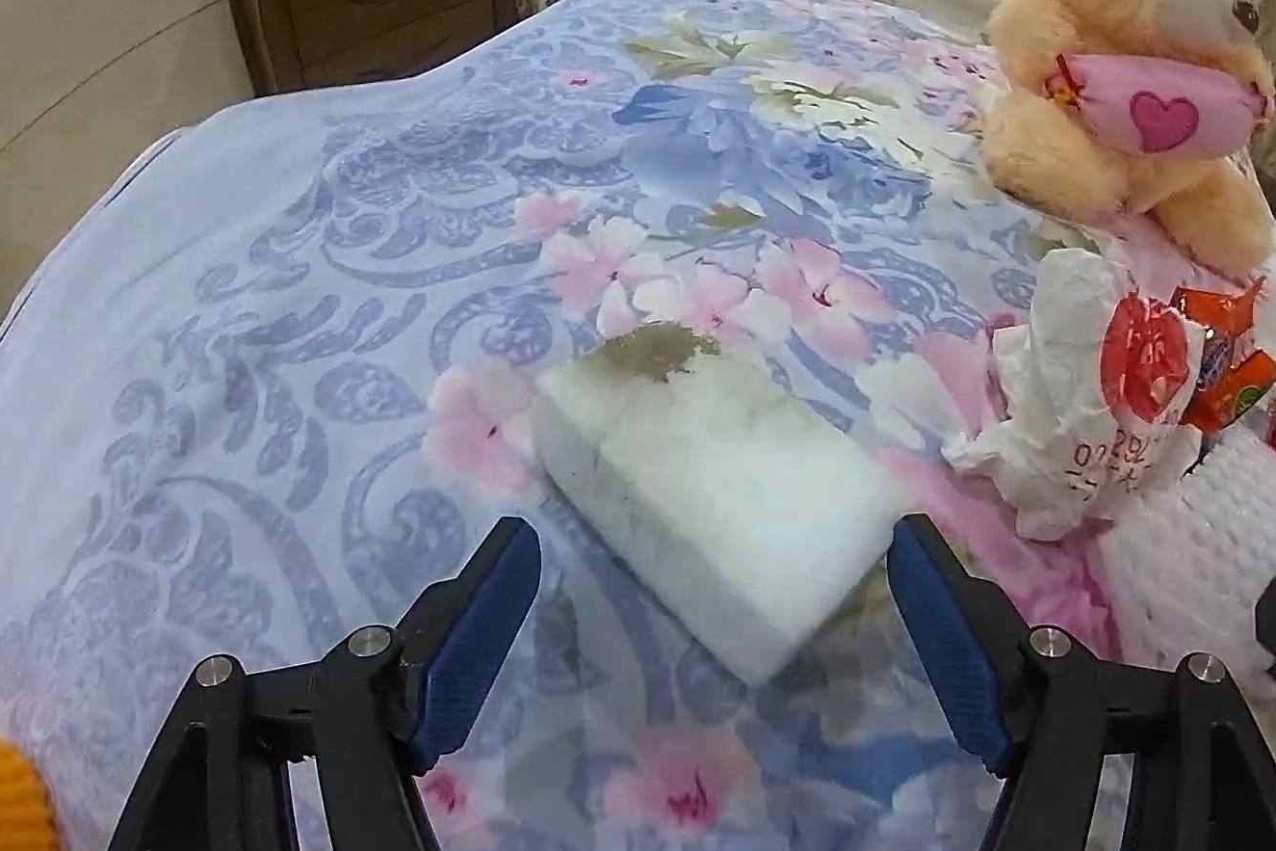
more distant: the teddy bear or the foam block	The teddy bear
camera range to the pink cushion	17.5 cm
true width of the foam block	5.1 cm
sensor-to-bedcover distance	19.0 cm
